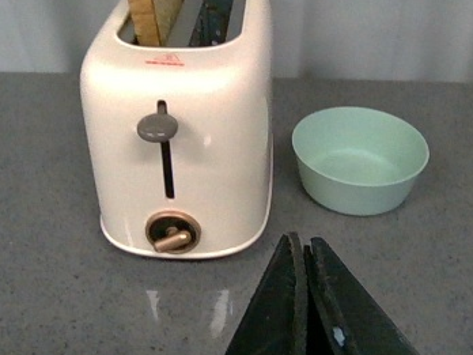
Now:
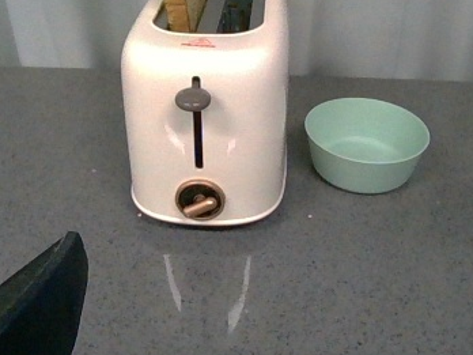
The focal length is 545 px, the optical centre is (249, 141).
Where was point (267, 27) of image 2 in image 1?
[244, 41]
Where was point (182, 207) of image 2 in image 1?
[153, 240]
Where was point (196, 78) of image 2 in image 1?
[162, 102]
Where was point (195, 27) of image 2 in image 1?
[165, 37]
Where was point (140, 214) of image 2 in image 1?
[110, 244]
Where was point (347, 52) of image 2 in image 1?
[340, 52]
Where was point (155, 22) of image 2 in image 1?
[120, 34]
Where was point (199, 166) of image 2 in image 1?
[170, 197]
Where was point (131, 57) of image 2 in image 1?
[90, 77]
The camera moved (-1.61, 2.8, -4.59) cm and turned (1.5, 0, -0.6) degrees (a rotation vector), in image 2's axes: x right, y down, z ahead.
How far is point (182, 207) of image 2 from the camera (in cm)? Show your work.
Same point in image 1: (153, 240)
Lens distortion: small
Without the rotation = (153, 240) rotated by (-1.5, 0, 0.6) degrees = (151, 254)
Shift in y = 254 - 207 = 47 px
Pixels from centre = 254 - 141 = 113 px
Depth = (focal length * move down - pixels from centre * move ahead) / shift = (545 * 2.8 - 113 * (-4.59)) / 47 = (1526 - (-518.67)) / 47 = 2044.67 / 47 = 43.5 cm
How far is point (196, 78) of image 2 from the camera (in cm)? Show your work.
Same point in image 1: (162, 102)
Lens distortion: small
Without the rotation = (162, 102) rotated by (-1.5, 0, 0.6) degrees = (162, 115)
Shift in y = 115 - 78 = 37 px
Pixels from centre = 115 - 141 = -26 px
Depth = (focal length * move down - pixels from centre * move ahead) / shift = (545 * 2.8 - (-26) * (-4.59)) / 37 = (1526 - 119.34) / 37 = 1406.66 / 37 = 38.0 cm
